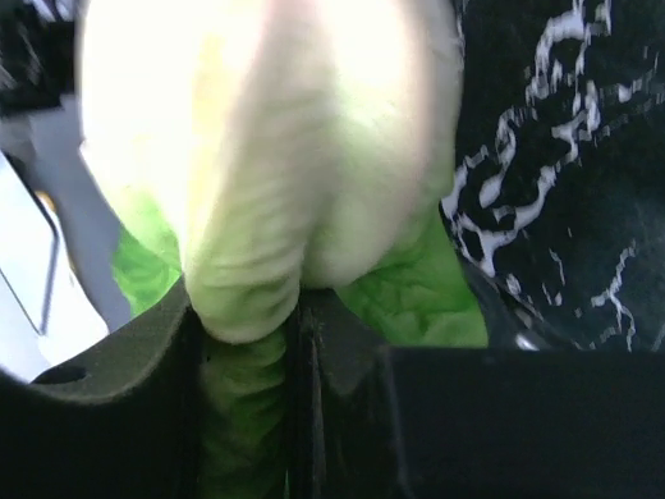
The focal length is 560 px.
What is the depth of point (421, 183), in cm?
11.1
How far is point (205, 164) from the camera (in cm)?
9.4
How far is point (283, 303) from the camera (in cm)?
10.7
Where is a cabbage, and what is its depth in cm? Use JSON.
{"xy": [267, 111], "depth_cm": 9.4}
